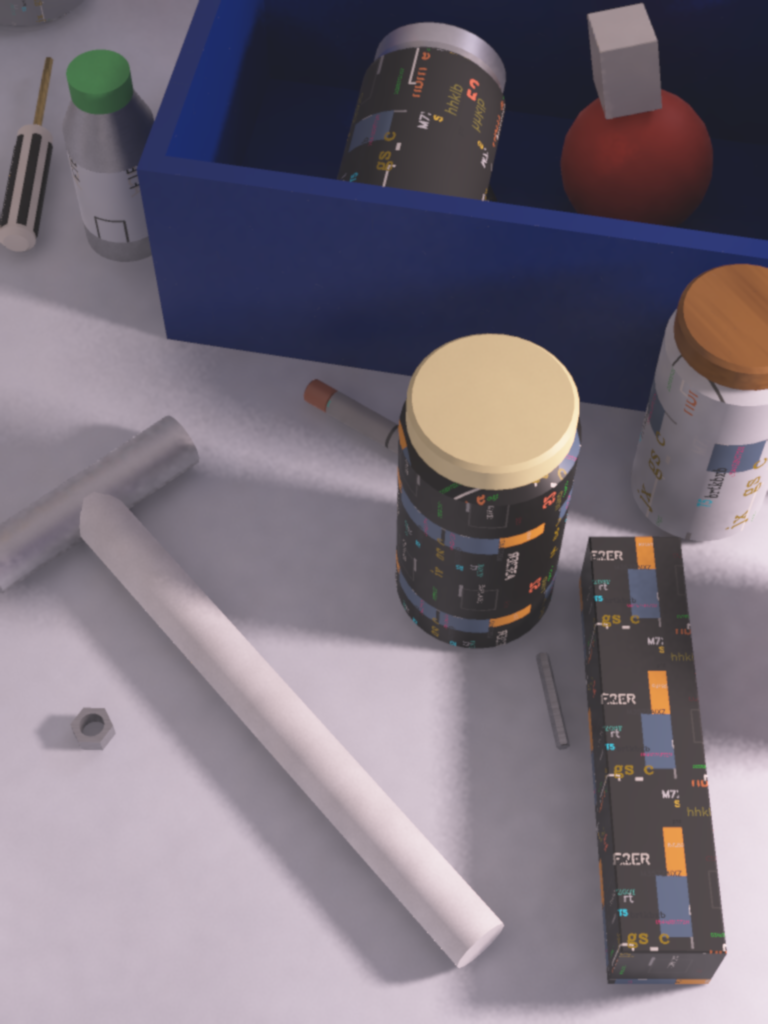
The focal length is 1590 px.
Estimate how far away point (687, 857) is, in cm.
61.7
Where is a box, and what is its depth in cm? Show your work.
Position in the image: (648, 766)
Edges: (636, 537), (668, 983)
Size in pixels = √((668 − 636)² + (983 − 537)²) = 447 px
True size ≈ 18.6 cm
Depth = focal length × true size / size in pixels = 1590 × 18.6 / 447 = 66.2 cm
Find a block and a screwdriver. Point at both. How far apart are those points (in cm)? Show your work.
Block: at (625, 61), depth ≈ 75.6 cm
Screwdriver: at (28, 177), depth ≈ 83.6 cm
Offset in the image plane ≈ 30.3 cm
Depth offset = 83.6 − 75.6 = 8.0 cm
Total distance = √(offset in the image plane² + depth offset²) = √(30.3² + 8.0²) = 31.3 cm
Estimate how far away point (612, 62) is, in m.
0.756
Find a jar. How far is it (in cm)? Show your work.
Position in the image: (484, 488)
Edges: (397, 489), (570, 493)
Size in pixels = √((570 − 397)² + (493 − 489)²) = 173 px
True size ≈ 6.9 cm
Depth = focal length × true size / size in pixels = 1590 × 6.9 / 173 = 63.4 cm
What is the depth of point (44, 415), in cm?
78.0
